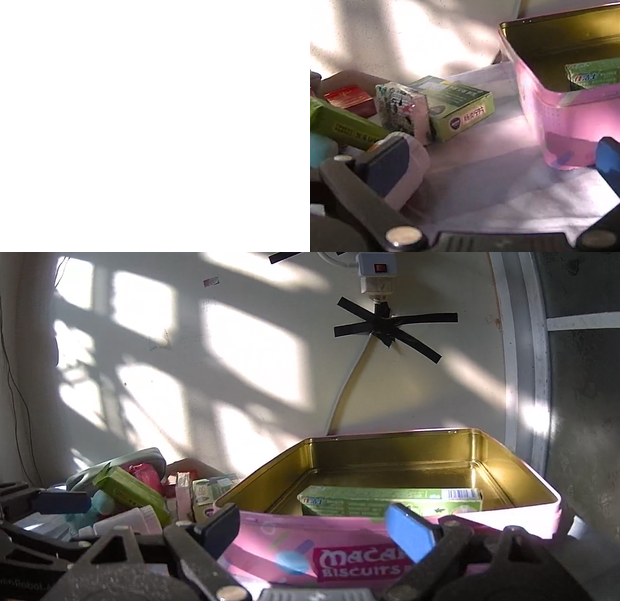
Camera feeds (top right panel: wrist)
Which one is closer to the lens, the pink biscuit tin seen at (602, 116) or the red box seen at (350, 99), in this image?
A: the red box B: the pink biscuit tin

B

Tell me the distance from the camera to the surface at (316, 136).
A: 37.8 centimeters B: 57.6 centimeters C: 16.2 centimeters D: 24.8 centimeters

D

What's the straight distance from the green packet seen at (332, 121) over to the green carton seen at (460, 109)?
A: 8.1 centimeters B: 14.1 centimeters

B

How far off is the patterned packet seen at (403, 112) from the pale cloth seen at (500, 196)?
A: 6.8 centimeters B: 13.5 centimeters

B

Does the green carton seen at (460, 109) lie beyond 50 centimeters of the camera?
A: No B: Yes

A

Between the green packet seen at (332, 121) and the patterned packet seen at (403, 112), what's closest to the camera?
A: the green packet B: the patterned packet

A

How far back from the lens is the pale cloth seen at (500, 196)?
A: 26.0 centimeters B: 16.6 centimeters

A

